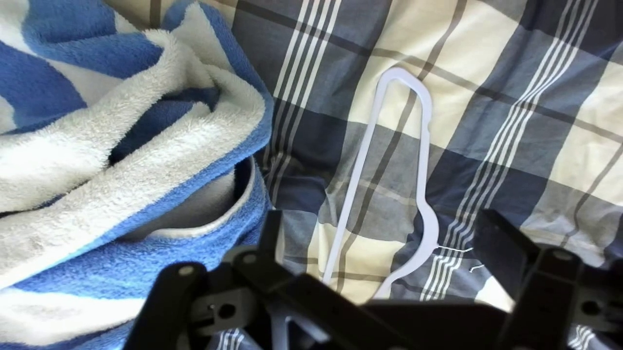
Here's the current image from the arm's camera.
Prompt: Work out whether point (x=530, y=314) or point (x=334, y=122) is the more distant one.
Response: point (x=334, y=122)

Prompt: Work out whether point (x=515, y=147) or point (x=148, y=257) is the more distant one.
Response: point (x=515, y=147)

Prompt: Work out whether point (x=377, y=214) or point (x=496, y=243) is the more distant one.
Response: point (x=377, y=214)

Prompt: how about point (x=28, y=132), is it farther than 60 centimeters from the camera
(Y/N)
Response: N

